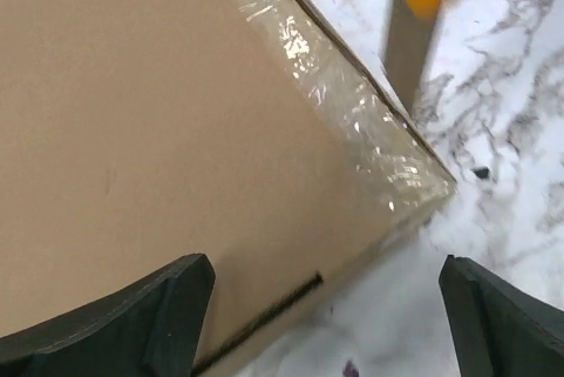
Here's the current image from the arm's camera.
How far left or right of the fingertips is the box at pixel <169, 109>? In the left-right direction, the box at pixel <169, 109> is displaced from the claw by 2.5 inches to the left.
Question for the scene: gripper goes 4 inches ahead in its facing direction — is the box at pixel <169, 109> still beyond it? no
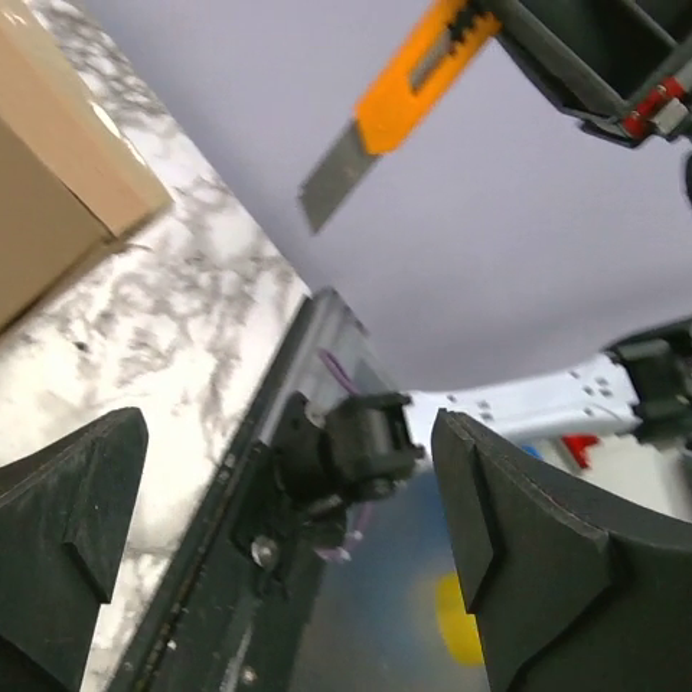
How far left or right of the fingertips is the orange utility knife at pixel <454, 29>? In the left-right direction, the orange utility knife at pixel <454, 29> is displaced from the claw by 2.2 inches to the right.
Question for the scene: gripper goes 7 inches ahead in its facing direction — is the orange utility knife at pixel <454, 29> still beyond it? no
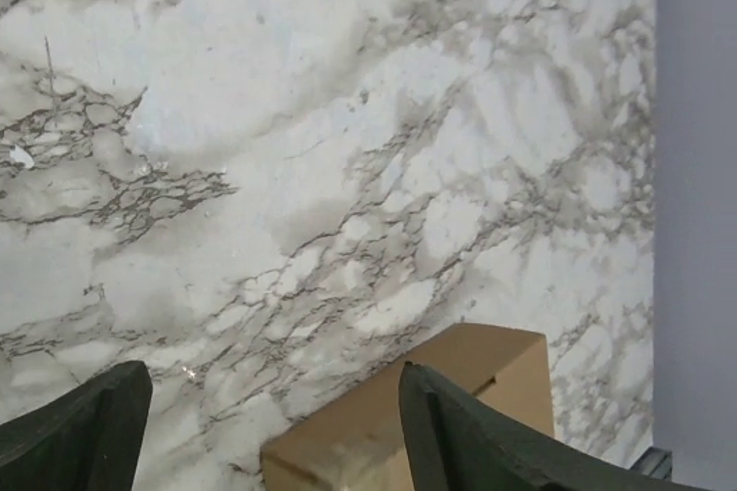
How far left or right of the fingertips is the box at pixel <337, 470>? In the left-right direction, the box at pixel <337, 470> is displaced from the claw by 1.0 inches to the right.
Question for the scene: gripper goes 0.29 inches ahead in its facing direction — is the box at pixel <337, 470> still beyond it? yes
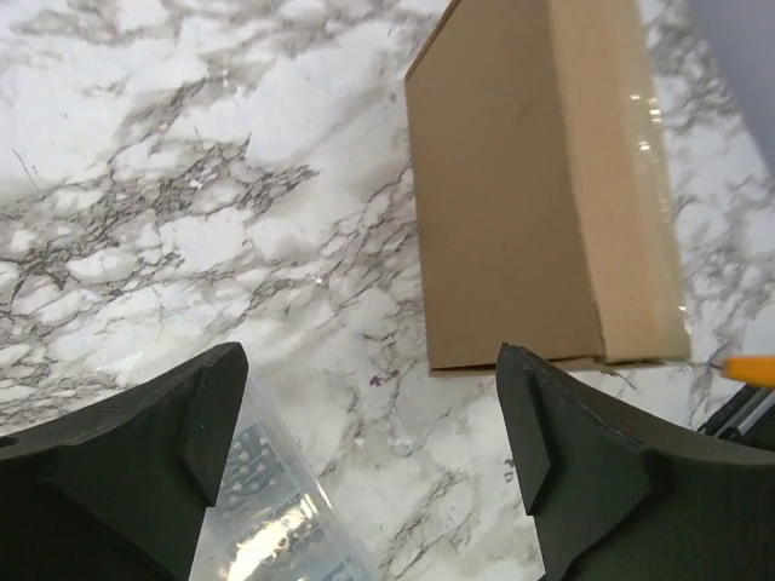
How far left or right of the fingertips is the box at pixel <550, 248>? In the left-right direction, the box at pixel <550, 248> is displaced from the claw by 3.5 inches to the right.
Question for the scene: gripper goes 8 inches ahead in its facing direction — is the box at pixel <550, 248> still beyond it? no
